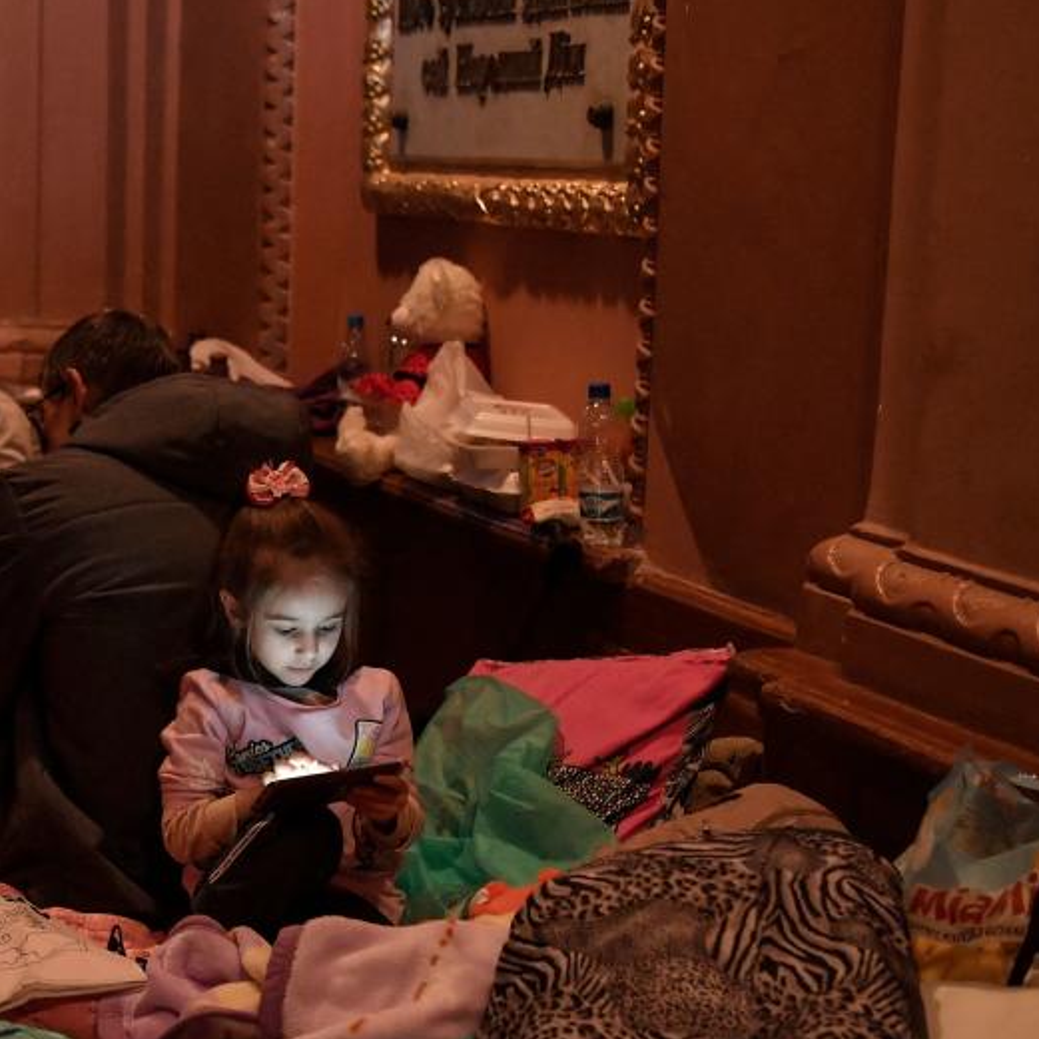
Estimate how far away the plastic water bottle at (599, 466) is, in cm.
338.5
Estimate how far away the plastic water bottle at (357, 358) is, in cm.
440.6
